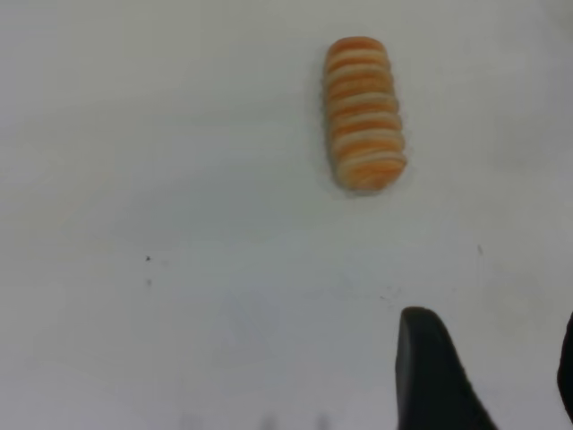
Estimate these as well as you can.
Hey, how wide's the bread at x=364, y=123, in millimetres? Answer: 60 millimetres
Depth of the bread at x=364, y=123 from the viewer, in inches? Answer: 18.0 inches
